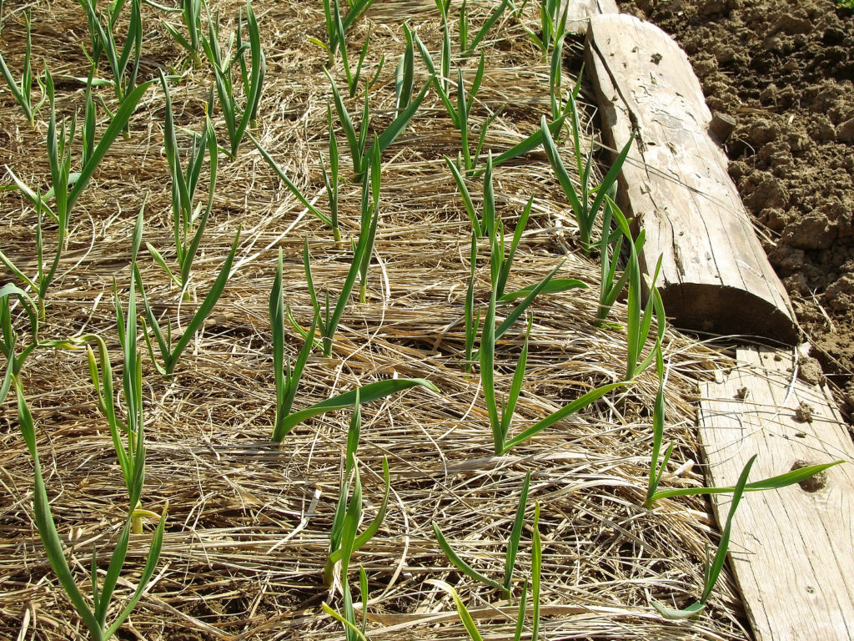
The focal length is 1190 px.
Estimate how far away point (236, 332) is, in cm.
136.7
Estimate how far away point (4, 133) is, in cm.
165.2
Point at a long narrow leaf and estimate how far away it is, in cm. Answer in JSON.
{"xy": [350, 397], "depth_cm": 114.8}
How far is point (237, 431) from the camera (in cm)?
123.3
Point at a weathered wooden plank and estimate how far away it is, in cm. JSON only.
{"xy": [680, 184], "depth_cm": 156.4}
